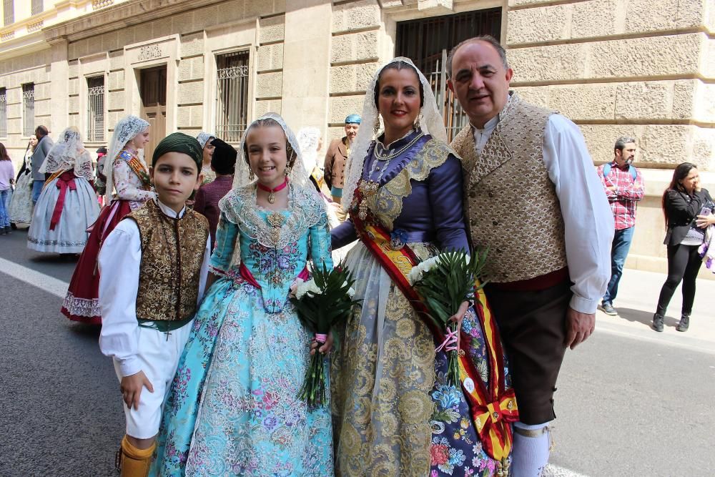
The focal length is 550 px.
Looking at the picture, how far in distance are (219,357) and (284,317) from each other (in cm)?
31

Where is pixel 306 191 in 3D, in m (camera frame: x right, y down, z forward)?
(-0.24, -0.23, 2.64)

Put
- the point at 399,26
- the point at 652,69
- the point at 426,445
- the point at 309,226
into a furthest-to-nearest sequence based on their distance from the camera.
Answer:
the point at 399,26 → the point at 652,69 → the point at 309,226 → the point at 426,445

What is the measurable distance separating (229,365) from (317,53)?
9861 millimetres

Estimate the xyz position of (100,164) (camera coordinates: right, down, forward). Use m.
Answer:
(-4.99, -1.43, 10.72)

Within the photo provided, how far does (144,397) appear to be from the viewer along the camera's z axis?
2.12 metres

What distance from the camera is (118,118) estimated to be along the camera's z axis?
16984mm

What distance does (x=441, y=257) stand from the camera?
2.11 m

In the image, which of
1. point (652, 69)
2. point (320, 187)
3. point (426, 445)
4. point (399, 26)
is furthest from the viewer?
point (399, 26)

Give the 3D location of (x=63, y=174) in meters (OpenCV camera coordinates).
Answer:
(-4.52, -0.98, 8.49)

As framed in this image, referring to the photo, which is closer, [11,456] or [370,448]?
[370,448]

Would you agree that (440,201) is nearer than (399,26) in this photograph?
Yes

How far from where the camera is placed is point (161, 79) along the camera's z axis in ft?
51.7

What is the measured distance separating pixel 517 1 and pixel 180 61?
930 centimetres

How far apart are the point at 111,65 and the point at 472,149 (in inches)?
691

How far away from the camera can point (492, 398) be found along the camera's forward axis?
220 centimetres

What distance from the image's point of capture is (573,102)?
8.12 m

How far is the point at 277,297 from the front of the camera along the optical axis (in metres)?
2.39

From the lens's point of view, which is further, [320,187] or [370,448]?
[320,187]

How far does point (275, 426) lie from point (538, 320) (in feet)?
3.71

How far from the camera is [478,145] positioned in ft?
7.63

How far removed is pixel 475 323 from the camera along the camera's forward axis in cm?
224

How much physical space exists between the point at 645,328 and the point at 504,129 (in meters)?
4.65
